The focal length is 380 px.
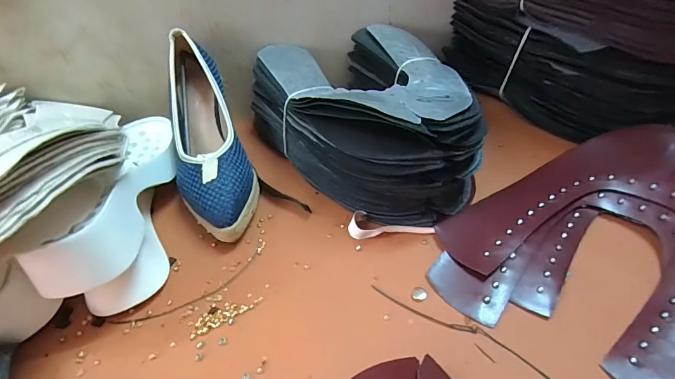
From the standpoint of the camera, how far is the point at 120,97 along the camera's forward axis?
1.515ft

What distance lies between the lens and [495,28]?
48.9cm

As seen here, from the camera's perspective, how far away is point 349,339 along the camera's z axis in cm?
29.8

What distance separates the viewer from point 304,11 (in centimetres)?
49.6

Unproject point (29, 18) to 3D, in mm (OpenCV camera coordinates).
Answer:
(-314, -175, 387)

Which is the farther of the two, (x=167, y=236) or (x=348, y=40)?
(x=348, y=40)

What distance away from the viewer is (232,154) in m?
0.39

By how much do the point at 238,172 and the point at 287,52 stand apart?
0.591 feet

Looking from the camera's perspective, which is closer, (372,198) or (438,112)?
(438,112)

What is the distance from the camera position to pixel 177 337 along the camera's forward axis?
0.31 meters

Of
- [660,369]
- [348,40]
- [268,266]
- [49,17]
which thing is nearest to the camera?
[660,369]

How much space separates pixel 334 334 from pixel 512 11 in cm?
41.2

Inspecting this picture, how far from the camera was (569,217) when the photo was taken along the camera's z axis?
368 millimetres

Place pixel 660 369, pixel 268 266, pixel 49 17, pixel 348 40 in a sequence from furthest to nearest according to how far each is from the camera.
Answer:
pixel 348 40 → pixel 49 17 → pixel 268 266 → pixel 660 369

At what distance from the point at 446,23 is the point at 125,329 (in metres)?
0.55

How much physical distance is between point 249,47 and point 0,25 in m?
0.25

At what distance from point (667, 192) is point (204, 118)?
473 millimetres

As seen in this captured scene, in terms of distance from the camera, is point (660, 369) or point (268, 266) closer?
point (660, 369)

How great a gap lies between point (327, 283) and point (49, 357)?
0.757 feet

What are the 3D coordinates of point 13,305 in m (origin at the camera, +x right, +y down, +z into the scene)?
(-0.251, 0.090, 0.294)

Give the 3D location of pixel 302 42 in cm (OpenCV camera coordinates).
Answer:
(-4.7, -19.9, 51.4)

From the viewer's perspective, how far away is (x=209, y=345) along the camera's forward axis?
1.007 ft

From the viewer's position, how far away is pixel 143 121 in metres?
0.47
